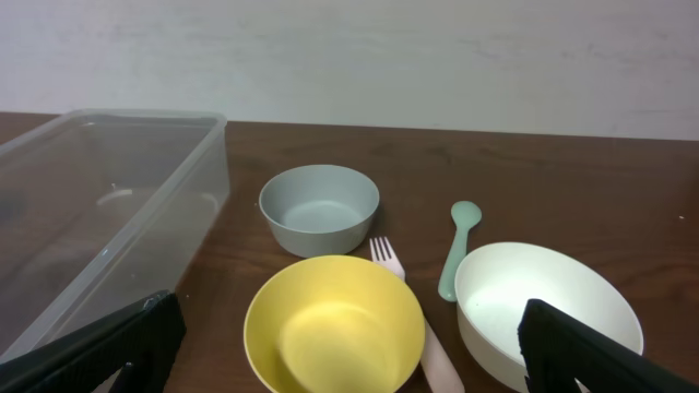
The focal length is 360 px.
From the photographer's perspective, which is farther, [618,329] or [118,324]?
[618,329]

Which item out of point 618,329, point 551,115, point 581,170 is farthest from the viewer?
point 551,115

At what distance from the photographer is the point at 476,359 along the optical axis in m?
0.251

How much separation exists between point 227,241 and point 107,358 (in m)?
0.304

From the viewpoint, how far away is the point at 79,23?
0.543m

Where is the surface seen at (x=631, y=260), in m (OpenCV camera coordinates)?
(0.283, 0.065, 0.348)

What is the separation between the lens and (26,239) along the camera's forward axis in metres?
0.327

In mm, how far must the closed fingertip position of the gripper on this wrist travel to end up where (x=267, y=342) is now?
176

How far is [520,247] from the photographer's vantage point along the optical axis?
0.956 feet

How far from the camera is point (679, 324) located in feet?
0.942

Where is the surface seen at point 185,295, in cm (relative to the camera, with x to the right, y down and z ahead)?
(-13.9, 8.7, 30.5)

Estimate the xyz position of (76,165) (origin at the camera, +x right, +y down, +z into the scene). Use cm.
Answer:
(-29.2, -3.2, 38.0)

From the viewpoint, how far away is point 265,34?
51.8 cm

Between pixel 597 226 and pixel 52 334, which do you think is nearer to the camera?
pixel 52 334

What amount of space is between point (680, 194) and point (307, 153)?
1.620ft

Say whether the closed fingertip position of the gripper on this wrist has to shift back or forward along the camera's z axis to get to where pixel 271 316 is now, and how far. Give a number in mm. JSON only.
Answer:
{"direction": "forward", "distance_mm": 162}

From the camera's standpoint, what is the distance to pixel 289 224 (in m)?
0.378

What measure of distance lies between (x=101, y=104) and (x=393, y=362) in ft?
2.158

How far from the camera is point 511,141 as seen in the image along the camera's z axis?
1.861 ft

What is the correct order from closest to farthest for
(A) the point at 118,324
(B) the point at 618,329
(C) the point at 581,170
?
(A) the point at 118,324 → (B) the point at 618,329 → (C) the point at 581,170

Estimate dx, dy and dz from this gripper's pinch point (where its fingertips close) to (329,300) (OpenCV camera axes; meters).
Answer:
(-0.013, 0.050, 0.189)

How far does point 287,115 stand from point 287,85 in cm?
5.0

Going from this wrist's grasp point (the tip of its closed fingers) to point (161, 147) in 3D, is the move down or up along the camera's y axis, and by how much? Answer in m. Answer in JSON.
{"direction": "up", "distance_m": 0.089}

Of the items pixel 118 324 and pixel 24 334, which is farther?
pixel 24 334

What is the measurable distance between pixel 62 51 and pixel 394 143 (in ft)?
1.838

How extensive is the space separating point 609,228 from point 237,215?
416 mm

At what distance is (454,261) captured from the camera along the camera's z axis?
32.5cm
